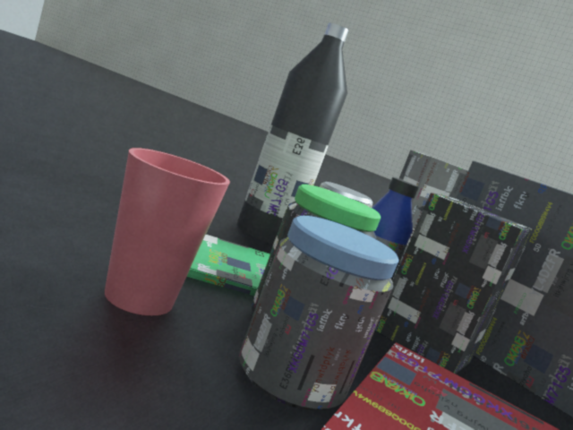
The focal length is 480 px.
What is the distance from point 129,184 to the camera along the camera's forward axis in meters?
0.34

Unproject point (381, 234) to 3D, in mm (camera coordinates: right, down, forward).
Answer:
(99, 20, 502)

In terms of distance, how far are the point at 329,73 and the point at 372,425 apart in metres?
0.47

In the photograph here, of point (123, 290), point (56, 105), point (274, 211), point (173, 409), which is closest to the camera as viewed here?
point (173, 409)

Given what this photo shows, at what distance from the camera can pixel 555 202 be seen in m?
0.49

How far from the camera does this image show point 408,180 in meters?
0.75

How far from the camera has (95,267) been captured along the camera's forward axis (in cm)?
41.4

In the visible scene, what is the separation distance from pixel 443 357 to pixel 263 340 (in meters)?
0.23

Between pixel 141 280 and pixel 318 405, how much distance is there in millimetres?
154

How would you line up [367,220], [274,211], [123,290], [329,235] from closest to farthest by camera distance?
1. [329,235]
2. [123,290]
3. [367,220]
4. [274,211]

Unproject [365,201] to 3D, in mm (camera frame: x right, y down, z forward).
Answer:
(102, -18, 621)

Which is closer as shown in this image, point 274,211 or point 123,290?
point 123,290

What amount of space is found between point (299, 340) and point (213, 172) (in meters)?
0.16

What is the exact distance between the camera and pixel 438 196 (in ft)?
1.54

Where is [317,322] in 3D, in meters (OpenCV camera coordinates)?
(0.019, 0.067, 0.300)

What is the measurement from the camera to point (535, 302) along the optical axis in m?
0.50

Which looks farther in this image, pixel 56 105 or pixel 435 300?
pixel 56 105

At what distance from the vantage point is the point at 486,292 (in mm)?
441

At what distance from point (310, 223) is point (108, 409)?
0.17 m

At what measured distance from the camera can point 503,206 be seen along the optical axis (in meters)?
0.53

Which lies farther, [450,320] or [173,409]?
[450,320]

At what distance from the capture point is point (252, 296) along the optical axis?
473 millimetres

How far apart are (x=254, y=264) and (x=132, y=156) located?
234 millimetres
